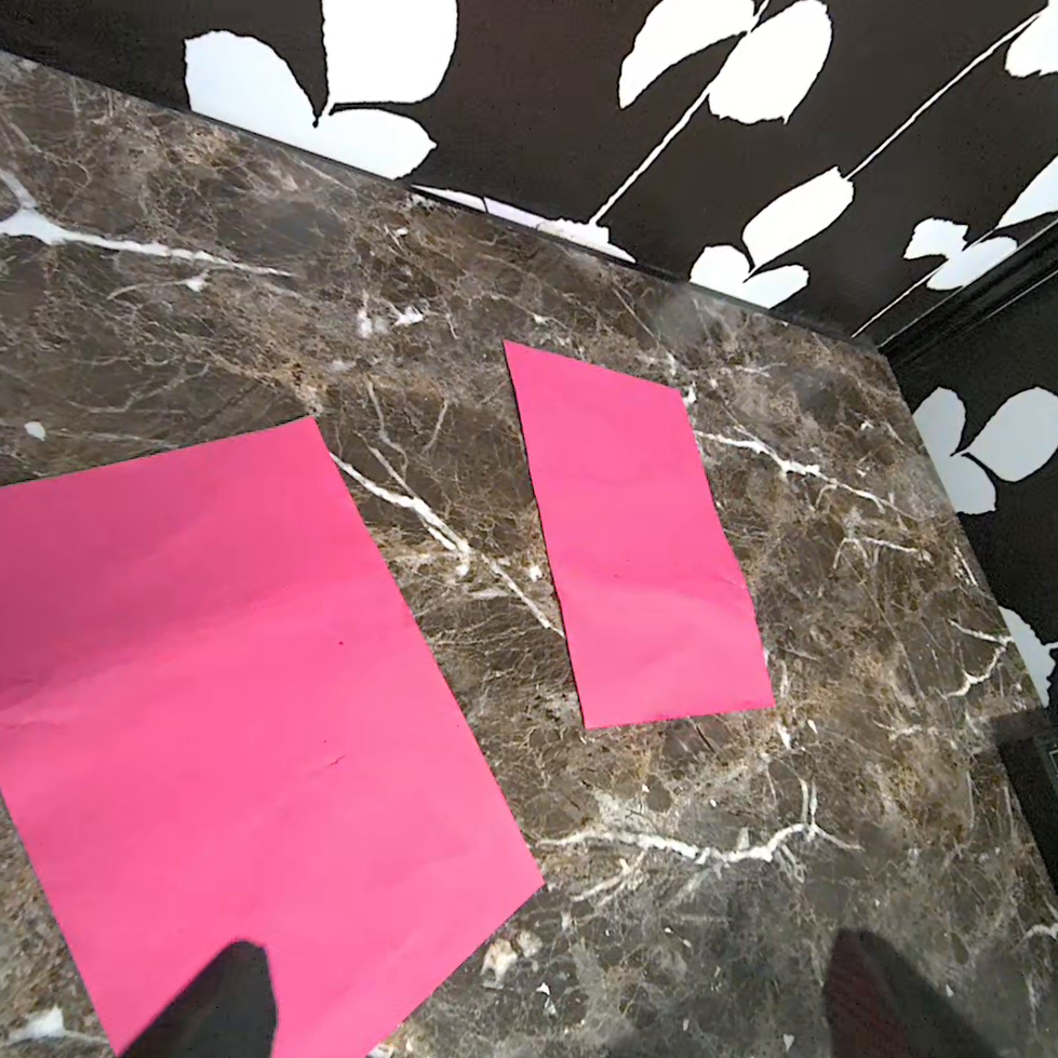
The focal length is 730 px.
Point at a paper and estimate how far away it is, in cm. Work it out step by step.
Location: (246, 781)
Opposite edges: (90, 470), (369, 1048)
Apparent size = sqrt((369 - 90)^2 + (1048 - 470)^2) = 642 px
Physical size ≈ 20.7 cm
Distance from the camera = focal length * physical size / apparent size = 730 * 20.7 / 642 = 23.5 cm
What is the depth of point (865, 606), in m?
0.543
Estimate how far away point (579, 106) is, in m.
0.445
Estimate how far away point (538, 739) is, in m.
0.324
